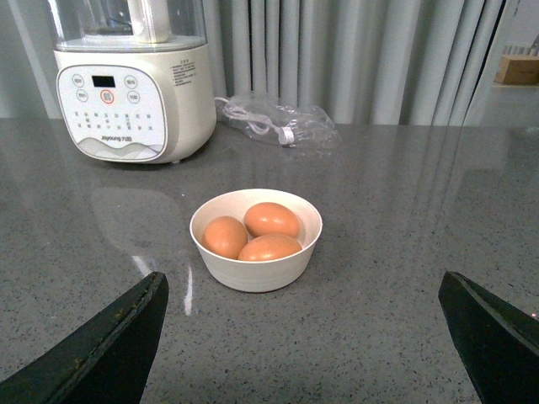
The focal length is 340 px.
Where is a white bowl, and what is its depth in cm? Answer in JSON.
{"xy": [240, 275], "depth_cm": 26.9}
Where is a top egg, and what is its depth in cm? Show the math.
Pixel: (266, 218)
Endpoints: (244, 219), (298, 220)
Apparent size = √((298 − 244)² + (220 − 219)²) = 54 px
Actual size ≈ 5.3 cm
Depth = focal length × actual size / apparent size = 340 × 5.3 / 54 = 33.4 cm
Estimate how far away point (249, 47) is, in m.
0.651
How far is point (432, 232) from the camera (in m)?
0.369
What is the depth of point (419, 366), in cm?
23.1
